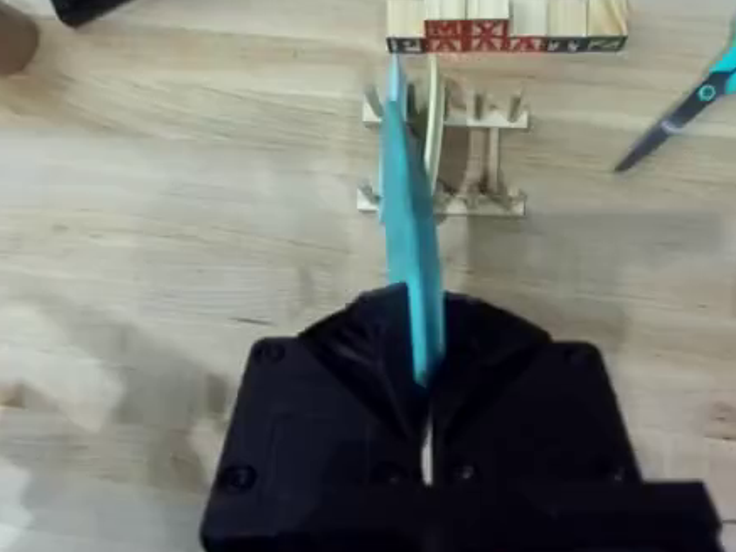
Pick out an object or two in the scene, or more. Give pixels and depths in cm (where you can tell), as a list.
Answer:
- dish rack (453, 159): 46.9 cm
- teal plate (416, 234)

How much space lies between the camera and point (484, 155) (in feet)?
1.53

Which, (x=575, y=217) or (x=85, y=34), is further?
(x=85, y=34)

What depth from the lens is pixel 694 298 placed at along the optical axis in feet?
1.46

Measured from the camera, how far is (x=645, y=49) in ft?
1.50

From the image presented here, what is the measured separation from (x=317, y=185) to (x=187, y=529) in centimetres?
28.4

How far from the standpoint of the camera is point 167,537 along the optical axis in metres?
0.49

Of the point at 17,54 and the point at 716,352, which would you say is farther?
the point at 17,54

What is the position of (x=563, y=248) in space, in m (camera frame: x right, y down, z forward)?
(0.149, -0.021, 0.460)

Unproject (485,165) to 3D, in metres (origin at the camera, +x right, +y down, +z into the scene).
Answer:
(0.091, -0.085, 0.466)

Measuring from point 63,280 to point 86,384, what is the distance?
86 millimetres

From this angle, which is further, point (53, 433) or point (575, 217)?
point (53, 433)

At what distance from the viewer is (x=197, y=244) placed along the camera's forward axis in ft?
1.64

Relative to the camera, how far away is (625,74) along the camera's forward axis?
18.06 inches

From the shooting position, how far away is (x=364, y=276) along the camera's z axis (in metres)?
0.48

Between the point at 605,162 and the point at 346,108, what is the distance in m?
0.21

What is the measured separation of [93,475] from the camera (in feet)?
1.66
